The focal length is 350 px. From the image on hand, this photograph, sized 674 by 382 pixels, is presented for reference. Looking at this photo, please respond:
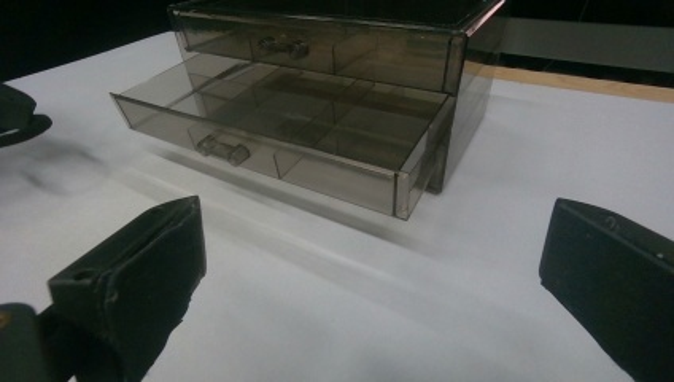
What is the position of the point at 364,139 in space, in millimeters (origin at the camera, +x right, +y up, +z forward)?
(20, 36, 241)

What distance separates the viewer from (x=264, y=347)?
0.159m

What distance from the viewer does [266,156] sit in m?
0.197

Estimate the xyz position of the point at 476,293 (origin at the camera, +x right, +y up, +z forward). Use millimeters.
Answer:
(71, -53, 176)

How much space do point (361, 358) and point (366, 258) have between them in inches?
2.24

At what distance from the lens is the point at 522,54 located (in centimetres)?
159.1

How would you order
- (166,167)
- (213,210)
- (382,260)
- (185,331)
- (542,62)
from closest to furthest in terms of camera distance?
1. (185,331)
2. (382,260)
3. (213,210)
4. (166,167)
5. (542,62)

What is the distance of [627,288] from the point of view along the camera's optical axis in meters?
0.063

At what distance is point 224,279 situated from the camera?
19.1 cm

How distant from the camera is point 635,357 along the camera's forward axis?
6.3cm

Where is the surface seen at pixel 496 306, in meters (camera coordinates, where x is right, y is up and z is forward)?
(0.079, -0.057, 0.169)

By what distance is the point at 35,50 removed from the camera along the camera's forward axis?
0.579 meters

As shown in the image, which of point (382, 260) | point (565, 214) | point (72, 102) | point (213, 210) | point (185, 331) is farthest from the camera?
point (72, 102)

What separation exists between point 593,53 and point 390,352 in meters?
1.786

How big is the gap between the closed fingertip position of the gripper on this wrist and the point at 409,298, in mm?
84

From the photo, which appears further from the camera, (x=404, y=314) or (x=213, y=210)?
(x=213, y=210)

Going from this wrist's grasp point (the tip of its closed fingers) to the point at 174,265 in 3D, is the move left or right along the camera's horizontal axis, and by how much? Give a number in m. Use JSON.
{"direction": "left", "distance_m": 0.043}

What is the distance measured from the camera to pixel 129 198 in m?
0.251

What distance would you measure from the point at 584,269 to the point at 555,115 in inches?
11.41

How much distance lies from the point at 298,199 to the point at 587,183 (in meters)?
0.199

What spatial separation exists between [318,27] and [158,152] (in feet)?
0.594

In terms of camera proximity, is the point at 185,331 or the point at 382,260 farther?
the point at 382,260

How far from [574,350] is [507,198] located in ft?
0.335

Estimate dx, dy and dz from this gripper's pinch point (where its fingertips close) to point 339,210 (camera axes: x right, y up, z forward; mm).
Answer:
(-7, -7, 116)

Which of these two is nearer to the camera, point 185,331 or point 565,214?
point 565,214

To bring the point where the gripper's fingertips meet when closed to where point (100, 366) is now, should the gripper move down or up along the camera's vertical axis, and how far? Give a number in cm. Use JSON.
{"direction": "down", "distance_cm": 2.4}

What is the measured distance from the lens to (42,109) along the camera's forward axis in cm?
38.1
